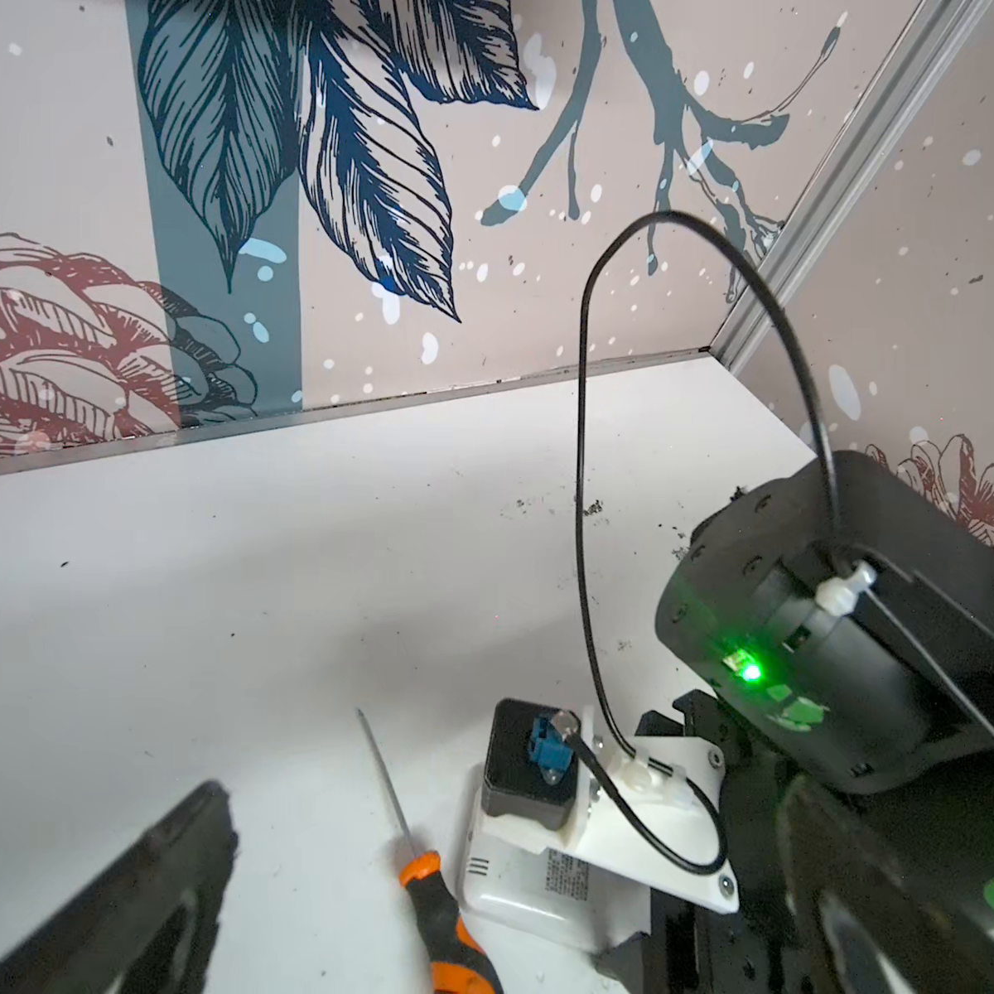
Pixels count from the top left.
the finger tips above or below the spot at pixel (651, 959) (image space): above
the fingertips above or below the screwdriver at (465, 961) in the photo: above
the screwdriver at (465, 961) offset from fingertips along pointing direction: 62mm
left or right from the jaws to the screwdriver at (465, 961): left
